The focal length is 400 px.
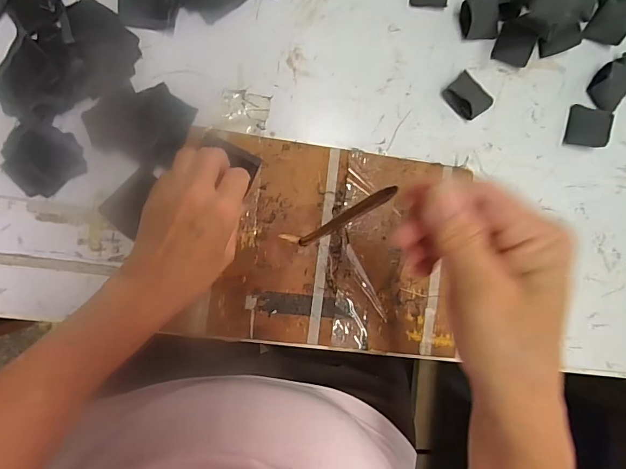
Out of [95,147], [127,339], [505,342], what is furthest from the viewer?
[95,147]

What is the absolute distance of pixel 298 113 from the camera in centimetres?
37.1

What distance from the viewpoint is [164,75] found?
351 millimetres

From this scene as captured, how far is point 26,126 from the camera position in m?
0.323

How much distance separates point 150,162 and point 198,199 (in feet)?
0.337

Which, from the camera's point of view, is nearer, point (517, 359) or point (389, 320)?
point (517, 359)

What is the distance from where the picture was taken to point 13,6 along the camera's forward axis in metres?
0.324

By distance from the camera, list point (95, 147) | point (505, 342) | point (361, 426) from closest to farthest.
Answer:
point (505, 342) → point (95, 147) → point (361, 426)

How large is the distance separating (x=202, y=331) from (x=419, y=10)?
1.207 feet

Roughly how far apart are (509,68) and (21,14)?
1.485 feet

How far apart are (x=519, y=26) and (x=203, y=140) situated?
32.7 centimetres

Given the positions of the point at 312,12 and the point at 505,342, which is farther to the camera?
the point at 312,12

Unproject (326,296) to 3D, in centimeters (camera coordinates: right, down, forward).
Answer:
(1.1, 5.6, 35.4)

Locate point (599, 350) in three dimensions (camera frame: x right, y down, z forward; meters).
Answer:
(0.286, 0.117, 0.409)

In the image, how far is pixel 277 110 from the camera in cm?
36.7

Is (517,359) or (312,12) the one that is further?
(312,12)

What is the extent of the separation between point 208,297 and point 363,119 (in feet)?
0.716

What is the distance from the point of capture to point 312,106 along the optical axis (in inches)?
14.70

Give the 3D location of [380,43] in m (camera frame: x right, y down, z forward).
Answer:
(0.065, -0.185, 0.387)

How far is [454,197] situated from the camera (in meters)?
0.184

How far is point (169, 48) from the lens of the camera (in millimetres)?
356

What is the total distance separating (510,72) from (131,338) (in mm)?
423

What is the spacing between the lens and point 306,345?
349 millimetres
